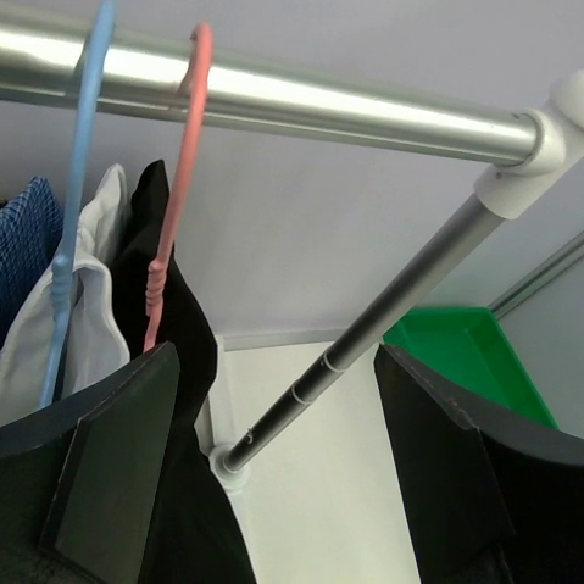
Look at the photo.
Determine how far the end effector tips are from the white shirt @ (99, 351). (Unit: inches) 2.9 inches
